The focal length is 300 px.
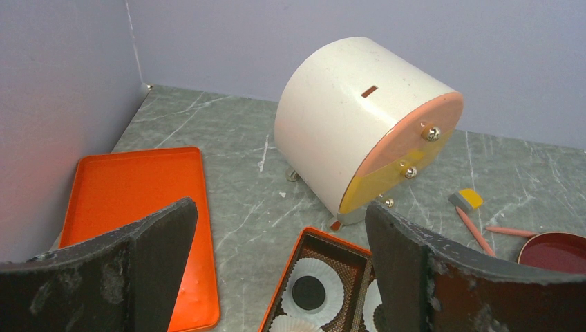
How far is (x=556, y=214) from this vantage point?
0.609 meters

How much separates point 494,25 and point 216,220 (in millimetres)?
637

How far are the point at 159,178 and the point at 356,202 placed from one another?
0.342 m

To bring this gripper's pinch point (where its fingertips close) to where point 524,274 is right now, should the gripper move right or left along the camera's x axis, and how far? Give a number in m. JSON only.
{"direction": "right", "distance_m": 0.051}

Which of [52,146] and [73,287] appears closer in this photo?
[73,287]

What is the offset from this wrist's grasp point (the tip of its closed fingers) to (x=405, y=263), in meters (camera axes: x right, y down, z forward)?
(0.043, 0.014, -0.052)

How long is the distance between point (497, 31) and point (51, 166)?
0.819 meters

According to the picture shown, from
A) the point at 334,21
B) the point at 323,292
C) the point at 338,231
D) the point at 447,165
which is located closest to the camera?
the point at 323,292

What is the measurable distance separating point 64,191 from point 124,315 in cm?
49.5

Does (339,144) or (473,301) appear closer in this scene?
(473,301)

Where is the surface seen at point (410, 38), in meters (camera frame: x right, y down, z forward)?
(0.240, -0.263, 0.602)

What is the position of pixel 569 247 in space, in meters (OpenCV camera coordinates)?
(0.516, 0.149, 0.550)

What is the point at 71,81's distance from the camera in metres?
0.458

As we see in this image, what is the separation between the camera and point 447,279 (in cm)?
7.2

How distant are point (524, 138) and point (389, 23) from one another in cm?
49.9

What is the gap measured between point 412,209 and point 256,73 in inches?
17.28

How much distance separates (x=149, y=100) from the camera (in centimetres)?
65.5

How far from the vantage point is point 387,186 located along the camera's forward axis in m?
0.435

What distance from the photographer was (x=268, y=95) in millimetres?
716

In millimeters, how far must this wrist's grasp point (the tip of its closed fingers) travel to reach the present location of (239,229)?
352

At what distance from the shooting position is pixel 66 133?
0.459m

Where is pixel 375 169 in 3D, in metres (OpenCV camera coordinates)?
(0.102, 0.002, 0.366)

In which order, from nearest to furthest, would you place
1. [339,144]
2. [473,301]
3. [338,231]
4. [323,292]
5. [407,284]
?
[473,301]
[407,284]
[339,144]
[323,292]
[338,231]

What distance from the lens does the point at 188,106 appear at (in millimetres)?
662

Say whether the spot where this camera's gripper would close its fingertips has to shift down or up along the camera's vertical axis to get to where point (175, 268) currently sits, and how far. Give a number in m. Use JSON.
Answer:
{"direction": "down", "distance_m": 0.024}

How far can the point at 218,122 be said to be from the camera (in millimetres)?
643

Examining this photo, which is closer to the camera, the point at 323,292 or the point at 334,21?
the point at 323,292
